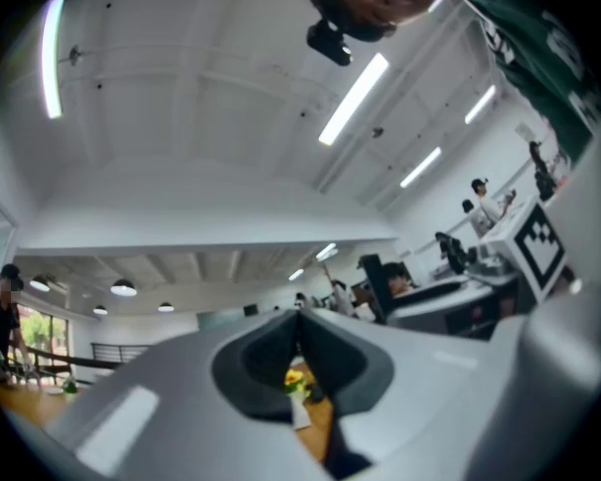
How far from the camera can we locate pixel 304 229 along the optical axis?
2.371 m

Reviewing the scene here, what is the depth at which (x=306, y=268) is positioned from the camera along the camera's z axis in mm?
6092

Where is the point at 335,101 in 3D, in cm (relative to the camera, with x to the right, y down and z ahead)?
(53.4, -205.5, 170.5)

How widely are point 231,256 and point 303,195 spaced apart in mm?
3230

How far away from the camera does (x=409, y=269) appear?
3970 mm

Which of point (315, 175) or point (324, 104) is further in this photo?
point (315, 175)

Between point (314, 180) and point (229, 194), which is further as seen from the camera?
point (314, 180)

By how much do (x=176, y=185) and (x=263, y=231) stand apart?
1.386 metres

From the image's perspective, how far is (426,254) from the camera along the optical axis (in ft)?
11.931

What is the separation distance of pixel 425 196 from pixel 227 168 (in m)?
5.229

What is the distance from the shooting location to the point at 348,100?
1.336 m

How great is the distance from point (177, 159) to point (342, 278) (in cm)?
599.8

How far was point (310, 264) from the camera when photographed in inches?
230.92

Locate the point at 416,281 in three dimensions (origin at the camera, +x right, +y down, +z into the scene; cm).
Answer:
(343.5, 123.9, 375.1)

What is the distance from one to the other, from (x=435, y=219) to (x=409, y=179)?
1470 mm

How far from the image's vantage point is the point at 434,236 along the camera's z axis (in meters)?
3.491

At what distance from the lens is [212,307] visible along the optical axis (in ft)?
16.994

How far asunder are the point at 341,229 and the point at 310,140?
1.725 meters

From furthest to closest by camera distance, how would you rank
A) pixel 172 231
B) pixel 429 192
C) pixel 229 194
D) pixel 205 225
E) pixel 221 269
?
pixel 221 269
pixel 429 192
pixel 229 194
pixel 205 225
pixel 172 231

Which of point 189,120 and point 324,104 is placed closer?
point 189,120

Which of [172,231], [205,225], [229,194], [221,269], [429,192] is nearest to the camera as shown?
[172,231]

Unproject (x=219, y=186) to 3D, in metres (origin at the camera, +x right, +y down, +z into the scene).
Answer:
(-1.193, -0.792, 1.948)

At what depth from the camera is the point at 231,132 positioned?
71.45 inches
